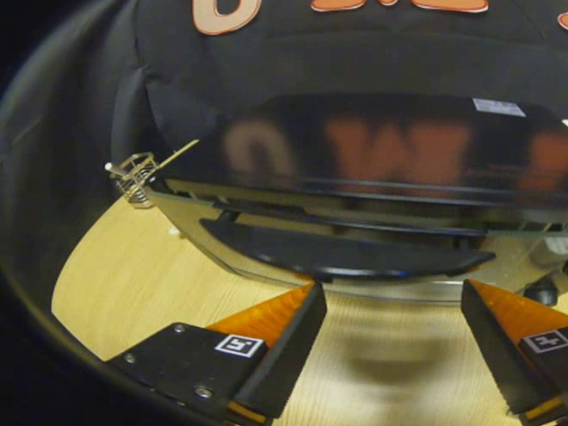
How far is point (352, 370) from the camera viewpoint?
0.239 metres

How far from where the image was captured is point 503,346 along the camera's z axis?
6.7 cm

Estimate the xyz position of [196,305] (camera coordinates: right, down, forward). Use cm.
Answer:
(-13.0, 14.1, 35.6)

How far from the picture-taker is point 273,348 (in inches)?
3.80

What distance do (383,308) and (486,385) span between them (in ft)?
0.493

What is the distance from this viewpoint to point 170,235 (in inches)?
19.41

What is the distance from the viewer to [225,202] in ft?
0.593

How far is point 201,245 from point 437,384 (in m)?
0.277

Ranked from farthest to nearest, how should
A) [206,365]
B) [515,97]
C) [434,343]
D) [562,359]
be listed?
[515,97], [434,343], [206,365], [562,359]

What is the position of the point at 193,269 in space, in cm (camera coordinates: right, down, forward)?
(-14.5, 9.7, 41.1)

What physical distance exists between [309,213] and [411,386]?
21.9 centimetres

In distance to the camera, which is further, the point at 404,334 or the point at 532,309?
the point at 404,334

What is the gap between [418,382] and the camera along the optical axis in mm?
204

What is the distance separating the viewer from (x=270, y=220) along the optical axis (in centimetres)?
17.2

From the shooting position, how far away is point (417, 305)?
26.4 centimetres

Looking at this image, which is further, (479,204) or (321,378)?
(321,378)

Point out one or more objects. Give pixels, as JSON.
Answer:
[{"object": "toaster oven", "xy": [395, 154]}, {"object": "small wire holder", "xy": [133, 175]}, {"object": "dark curved handle", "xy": [342, 256]}, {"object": "wooden table", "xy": [119, 274]}]

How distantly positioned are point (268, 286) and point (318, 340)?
0.338 ft
